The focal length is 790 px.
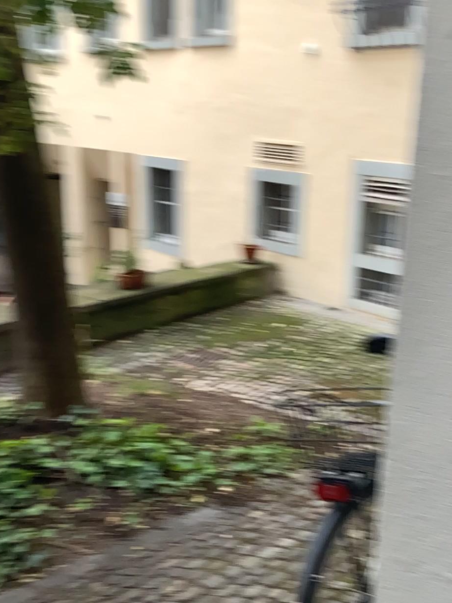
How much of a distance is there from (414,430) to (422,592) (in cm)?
34

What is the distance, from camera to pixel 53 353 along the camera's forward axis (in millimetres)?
4603

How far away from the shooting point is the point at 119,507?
3.62 metres

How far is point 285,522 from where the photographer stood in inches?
138

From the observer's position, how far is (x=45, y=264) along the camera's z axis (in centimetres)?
450

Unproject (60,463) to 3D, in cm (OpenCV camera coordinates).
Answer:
(-82, 81, 391)

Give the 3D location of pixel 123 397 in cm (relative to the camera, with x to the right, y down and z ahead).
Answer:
(-63, 59, 487)

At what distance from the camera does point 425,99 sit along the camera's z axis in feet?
4.46

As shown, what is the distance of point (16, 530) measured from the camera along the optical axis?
132 inches

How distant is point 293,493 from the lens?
3874mm

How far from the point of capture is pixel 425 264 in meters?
1.40

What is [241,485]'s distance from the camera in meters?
3.91

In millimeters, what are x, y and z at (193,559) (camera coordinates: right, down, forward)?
(-132, 1044, 3139)
